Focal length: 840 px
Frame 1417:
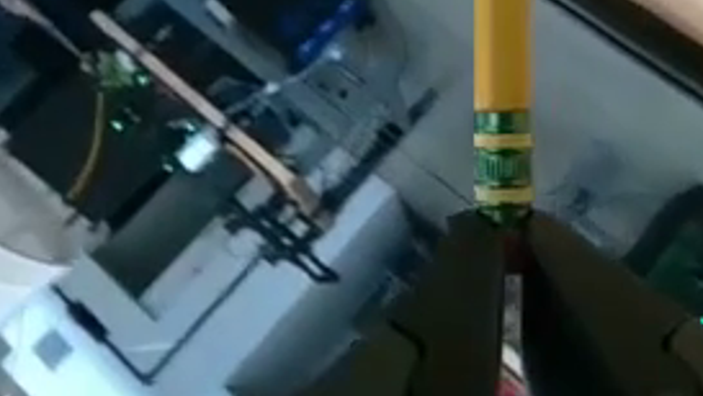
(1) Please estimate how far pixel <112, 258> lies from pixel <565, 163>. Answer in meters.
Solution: Approximately 2.10 meters
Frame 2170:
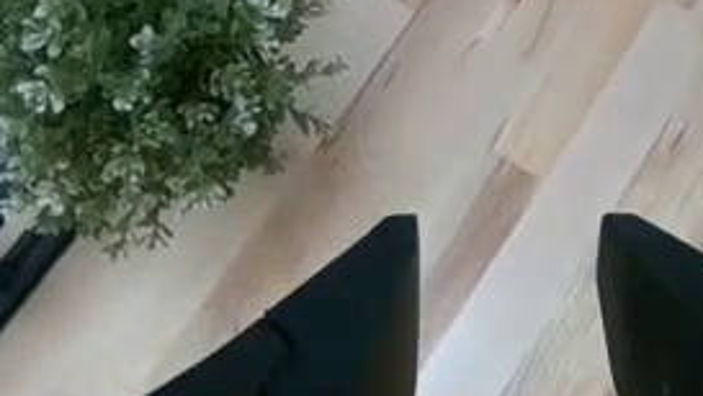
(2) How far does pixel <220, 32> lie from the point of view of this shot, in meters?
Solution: Approximately 0.38 meters
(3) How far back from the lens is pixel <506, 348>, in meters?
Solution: Approximately 0.47 meters
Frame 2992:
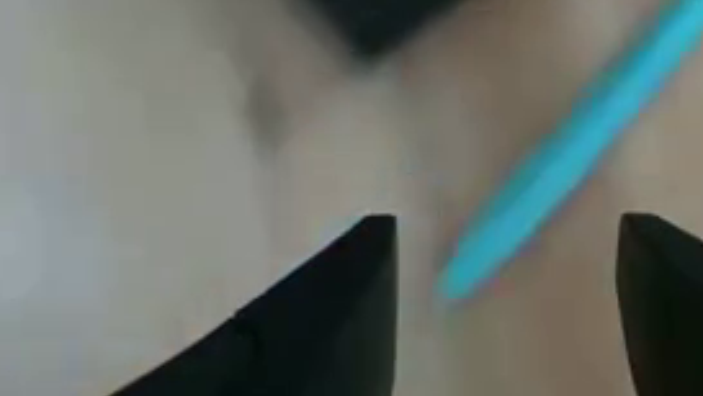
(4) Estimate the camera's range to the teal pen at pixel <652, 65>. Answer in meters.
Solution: Approximately 0.14 meters
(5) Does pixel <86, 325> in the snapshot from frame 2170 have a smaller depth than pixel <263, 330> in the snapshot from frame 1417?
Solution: Yes
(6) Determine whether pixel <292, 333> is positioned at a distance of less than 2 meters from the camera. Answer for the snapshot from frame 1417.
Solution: No
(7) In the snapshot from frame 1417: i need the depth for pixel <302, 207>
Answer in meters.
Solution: Approximately 3.78 meters
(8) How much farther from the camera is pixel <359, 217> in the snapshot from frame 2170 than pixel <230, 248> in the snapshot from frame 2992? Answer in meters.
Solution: 0.37 meters
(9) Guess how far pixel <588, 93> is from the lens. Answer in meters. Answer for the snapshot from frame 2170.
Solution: Approximately 0.51 meters
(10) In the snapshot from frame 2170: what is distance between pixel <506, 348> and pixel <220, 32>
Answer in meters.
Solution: Approximately 0.24 meters
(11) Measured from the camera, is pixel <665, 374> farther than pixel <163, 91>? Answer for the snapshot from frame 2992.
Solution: No
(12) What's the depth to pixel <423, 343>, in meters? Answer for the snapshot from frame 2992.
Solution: Approximately 0.14 meters
